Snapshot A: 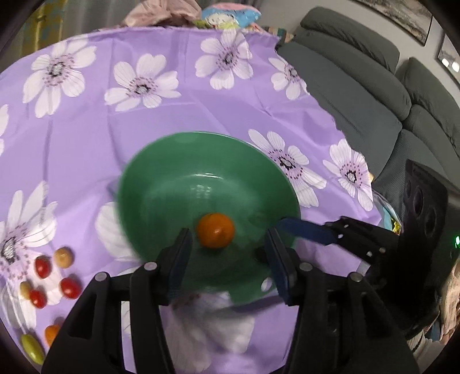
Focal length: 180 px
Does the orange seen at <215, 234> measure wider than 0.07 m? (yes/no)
no

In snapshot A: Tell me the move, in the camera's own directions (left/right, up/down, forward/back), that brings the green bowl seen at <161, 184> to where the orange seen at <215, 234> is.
right 0.081 m, then down 0.058 m, then back 0.040 m

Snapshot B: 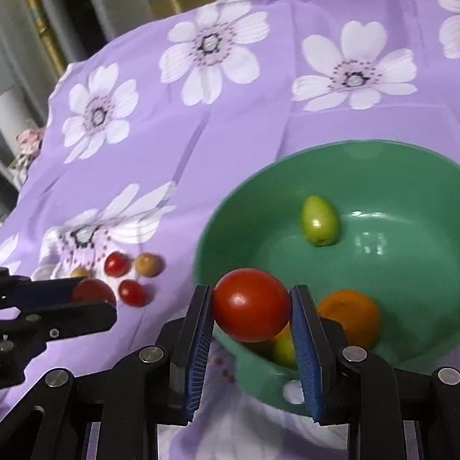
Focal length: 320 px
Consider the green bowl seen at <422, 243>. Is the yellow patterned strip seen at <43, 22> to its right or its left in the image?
left

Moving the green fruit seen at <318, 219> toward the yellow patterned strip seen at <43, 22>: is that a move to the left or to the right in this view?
left

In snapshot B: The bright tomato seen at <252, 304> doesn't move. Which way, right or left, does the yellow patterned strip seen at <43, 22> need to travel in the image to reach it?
right

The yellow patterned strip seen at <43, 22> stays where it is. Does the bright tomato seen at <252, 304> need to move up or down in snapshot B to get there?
up

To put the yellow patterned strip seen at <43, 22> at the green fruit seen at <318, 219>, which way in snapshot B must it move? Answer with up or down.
down

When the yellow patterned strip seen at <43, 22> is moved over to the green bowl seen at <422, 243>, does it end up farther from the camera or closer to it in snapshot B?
closer

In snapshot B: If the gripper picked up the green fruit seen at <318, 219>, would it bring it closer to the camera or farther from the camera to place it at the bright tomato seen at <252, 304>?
closer

